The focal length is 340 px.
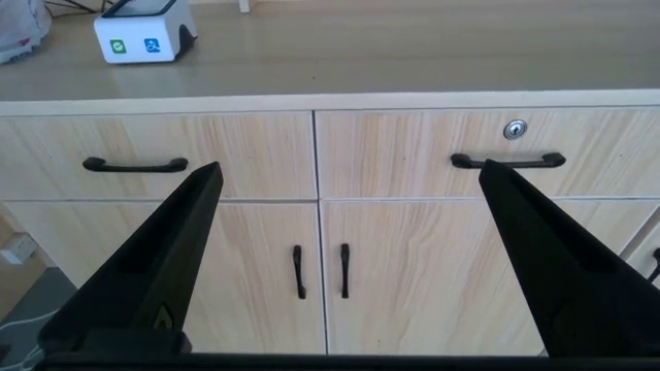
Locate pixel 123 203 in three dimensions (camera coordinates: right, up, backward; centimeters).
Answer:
(-26.1, -2.1, -42.2)

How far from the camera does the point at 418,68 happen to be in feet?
1.162

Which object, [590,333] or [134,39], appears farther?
[134,39]

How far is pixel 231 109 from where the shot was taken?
1.095 feet

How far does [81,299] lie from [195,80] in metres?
0.338

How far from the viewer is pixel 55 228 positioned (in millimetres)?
458

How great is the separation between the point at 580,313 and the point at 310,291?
18.56 inches

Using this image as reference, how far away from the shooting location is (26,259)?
1.160m

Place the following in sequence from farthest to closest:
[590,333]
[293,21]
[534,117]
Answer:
[293,21], [534,117], [590,333]

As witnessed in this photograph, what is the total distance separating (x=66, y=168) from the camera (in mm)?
392

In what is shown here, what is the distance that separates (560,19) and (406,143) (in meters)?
0.291

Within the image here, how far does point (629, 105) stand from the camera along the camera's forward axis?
0.310 m

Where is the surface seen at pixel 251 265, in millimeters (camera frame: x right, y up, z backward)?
(-113, -114, -485)

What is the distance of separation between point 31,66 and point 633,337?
58.6 centimetres

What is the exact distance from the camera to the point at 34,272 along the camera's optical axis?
3.859 ft

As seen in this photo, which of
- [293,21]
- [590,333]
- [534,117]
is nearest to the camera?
[590,333]

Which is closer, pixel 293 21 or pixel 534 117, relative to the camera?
pixel 534 117

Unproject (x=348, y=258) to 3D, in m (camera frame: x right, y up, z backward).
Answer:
(0.025, -0.096, -0.452)

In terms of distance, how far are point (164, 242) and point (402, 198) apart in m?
0.334

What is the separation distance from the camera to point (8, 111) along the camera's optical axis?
349 mm

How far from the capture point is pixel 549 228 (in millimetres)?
89

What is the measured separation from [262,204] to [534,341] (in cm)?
54.1

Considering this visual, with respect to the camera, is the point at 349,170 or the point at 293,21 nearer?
the point at 349,170
